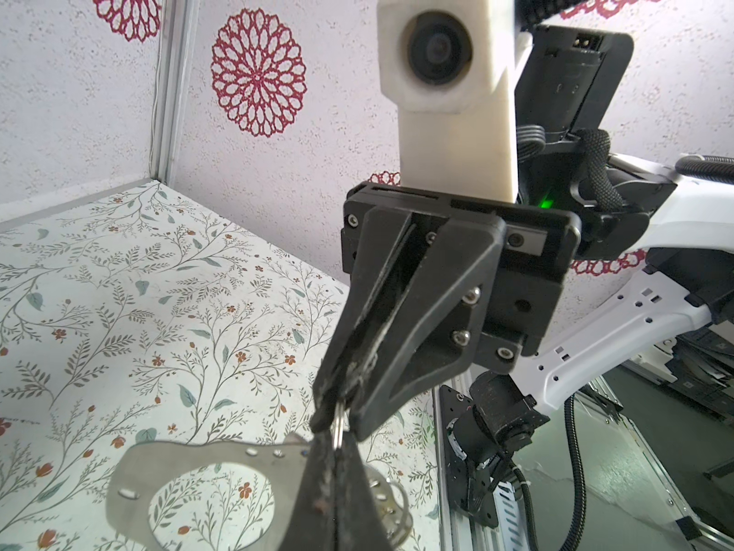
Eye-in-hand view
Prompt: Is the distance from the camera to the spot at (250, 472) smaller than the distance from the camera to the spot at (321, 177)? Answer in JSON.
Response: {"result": true}

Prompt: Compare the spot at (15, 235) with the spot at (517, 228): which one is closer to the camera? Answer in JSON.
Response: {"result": "spot at (517, 228)"}

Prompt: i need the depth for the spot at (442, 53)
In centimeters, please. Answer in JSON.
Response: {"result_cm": 9.2}

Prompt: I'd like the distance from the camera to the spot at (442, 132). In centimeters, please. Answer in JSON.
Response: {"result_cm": 12.4}

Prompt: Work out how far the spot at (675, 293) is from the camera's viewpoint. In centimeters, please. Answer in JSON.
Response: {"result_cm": 37.3}

